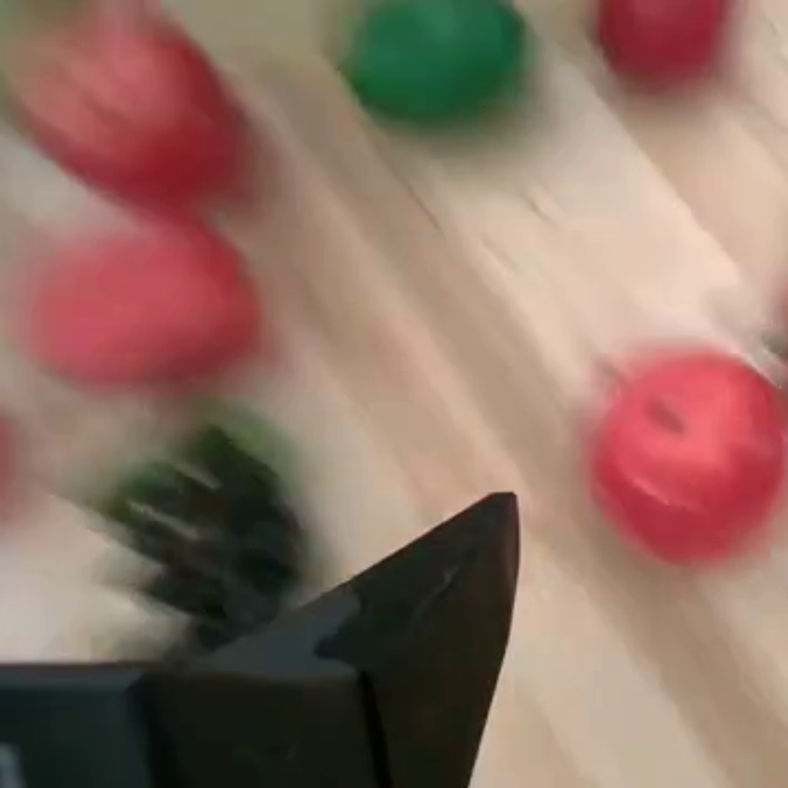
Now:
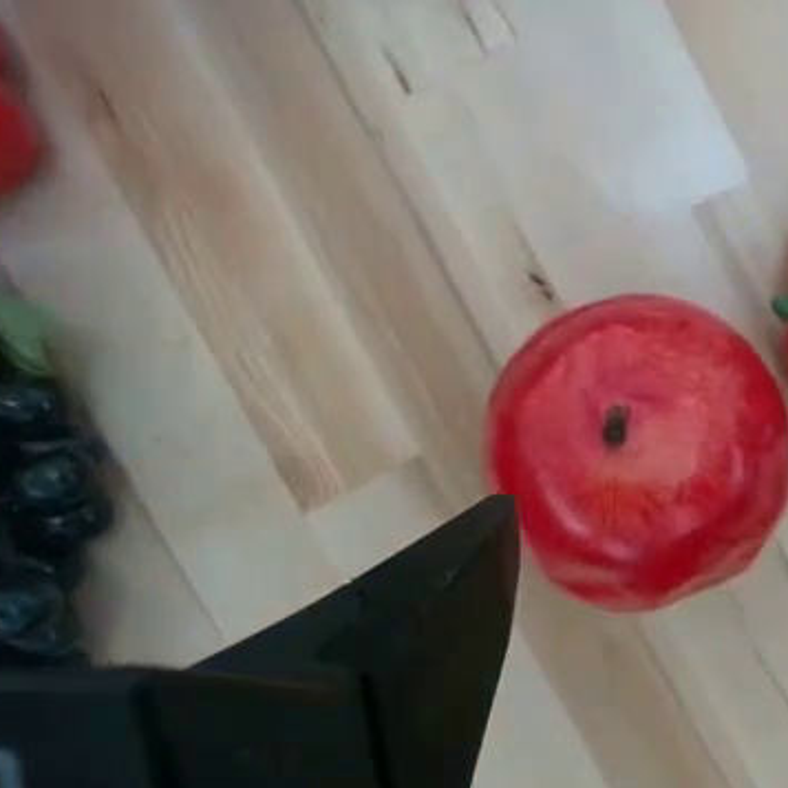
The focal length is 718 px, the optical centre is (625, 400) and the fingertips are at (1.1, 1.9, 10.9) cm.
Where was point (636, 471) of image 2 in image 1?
[681, 454]
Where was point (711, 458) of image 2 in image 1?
[730, 438]
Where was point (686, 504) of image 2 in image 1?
[717, 469]
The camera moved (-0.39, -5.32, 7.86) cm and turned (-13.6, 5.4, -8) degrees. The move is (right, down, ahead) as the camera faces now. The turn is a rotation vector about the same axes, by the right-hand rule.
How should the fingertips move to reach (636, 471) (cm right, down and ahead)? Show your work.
In image 1: (681, 454)
Lens distortion: small
Without the rotation = (681, 454) rotated by (13.6, -5.4, 8) degrees = (617, 286)
Shift in y = 286 - 471 = -185 px
Pixels from centre = 286 - 400 = -114 px
Depth = (focal length · move down - pixels from centre · move ahead) / shift = (718 · (-5.32) - (-114) · 7.86) / (-185) = (-3819.76 - (-896.04)) / (-185) = -2923.72 / (-185) = 15.8 cm
Right of the camera = (x - centre x) · depth / focal length = (636 - 625) · 15.8 / 718 = 0.2 cm
Down from the camera = (y - centre y) · depth / focal length = (471 - 400) · 15.8 / 718 = 1.6 cm
Offset = (right, down, depth) - fingertips = (0.2, 1.6, 15.8) - (1.1, 1.9, 10.9) = (-0.9, -0.3, 4.9) cm
If I closed now, would that point be between the fingertips? no
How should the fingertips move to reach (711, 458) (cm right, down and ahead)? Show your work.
In image 1: (730, 438)
Lens distortion: small
Without the rotation = (730, 438) rotated by (13.6, -5.4, 8) degrees = (668, 277)
Shift in y = 277 - 458 = -181 px
Pixels from centre = 277 - 400 = -123 px
Depth = (focal length · move down - pixels from centre · move ahead) / shift = (718 · (-5.32) - (-123) · 7.86) / (-181) = (-3819.76 - (-966.78)) / (-181) = -2852.98 / (-181) = 15.8 cm
Right of the camera = (x - centre x) · depth / focal length = (711 - 625) · 15.8 / 718 = 1.9 cm
Down from the camera = (y - centre y) · depth / focal length = (458 - 400) · 15.8 / 718 = 1.3 cm
Offset = (right, down, depth) - fingertips = (1.9, 1.3, 15.8) - (1.1, 1.9, 10.9) = (0.8, -0.6, 4.9) cm
If I closed now, would that point be between the fingertips? no
